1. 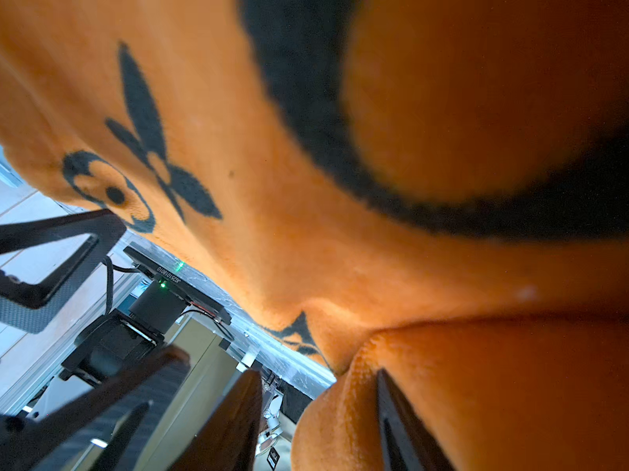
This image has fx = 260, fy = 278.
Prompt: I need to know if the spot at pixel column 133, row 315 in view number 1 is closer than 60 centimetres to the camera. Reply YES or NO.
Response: YES

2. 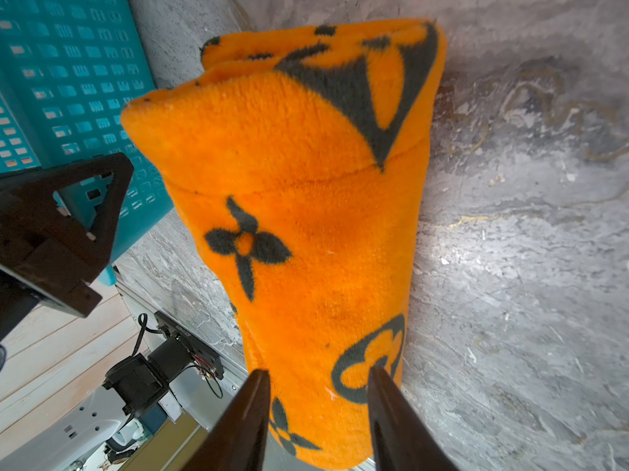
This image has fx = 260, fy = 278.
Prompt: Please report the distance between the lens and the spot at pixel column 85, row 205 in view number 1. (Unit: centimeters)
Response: 14.0 centimetres

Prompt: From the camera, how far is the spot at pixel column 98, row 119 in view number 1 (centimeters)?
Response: 9.0 centimetres

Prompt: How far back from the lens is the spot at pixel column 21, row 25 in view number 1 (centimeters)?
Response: 7.4 centimetres

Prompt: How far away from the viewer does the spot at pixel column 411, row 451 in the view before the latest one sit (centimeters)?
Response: 6.2 centimetres

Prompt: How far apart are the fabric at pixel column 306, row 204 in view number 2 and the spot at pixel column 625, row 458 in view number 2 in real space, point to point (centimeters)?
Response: 23.7 centimetres

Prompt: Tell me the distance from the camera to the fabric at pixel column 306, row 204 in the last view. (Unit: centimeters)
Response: 9.8 centimetres

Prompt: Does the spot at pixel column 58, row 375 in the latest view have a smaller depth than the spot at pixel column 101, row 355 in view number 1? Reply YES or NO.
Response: NO

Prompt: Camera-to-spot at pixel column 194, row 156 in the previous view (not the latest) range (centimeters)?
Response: 7.5 centimetres

